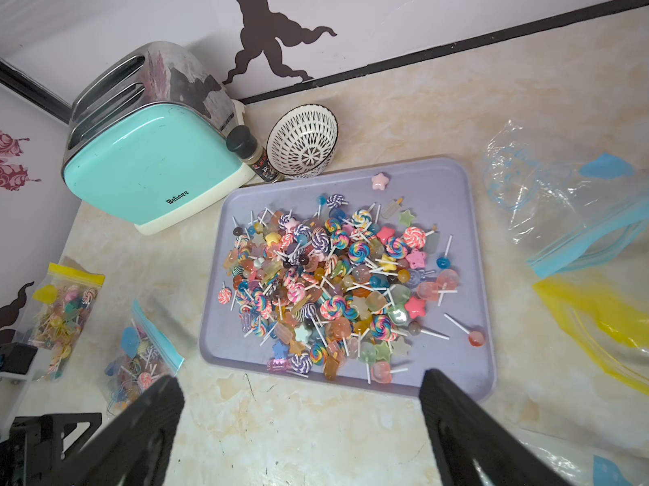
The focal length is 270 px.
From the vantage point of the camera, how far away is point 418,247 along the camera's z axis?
363mm

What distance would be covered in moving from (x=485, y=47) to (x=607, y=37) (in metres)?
0.135

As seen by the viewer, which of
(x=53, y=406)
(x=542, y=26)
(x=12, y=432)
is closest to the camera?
(x=12, y=432)

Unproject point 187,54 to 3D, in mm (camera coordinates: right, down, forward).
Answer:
(-219, -279, 407)

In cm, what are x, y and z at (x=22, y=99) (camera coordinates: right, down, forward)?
(-71.6, -31.6, 57.2)

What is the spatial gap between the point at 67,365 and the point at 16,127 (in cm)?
52.8

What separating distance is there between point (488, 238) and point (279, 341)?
292 millimetres

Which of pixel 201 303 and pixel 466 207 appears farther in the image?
pixel 201 303

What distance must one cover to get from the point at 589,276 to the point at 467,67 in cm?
31.2

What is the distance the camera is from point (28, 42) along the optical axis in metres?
0.497

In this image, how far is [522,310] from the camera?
31.5 cm

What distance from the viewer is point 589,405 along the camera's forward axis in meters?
0.279

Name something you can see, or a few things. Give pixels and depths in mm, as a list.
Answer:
- tray [447,182]: 383 mm

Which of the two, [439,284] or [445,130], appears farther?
[445,130]

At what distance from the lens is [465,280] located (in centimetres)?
33.8

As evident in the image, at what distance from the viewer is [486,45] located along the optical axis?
43.2 cm

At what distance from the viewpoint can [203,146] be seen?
0.395 meters

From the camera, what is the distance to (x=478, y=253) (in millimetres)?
339
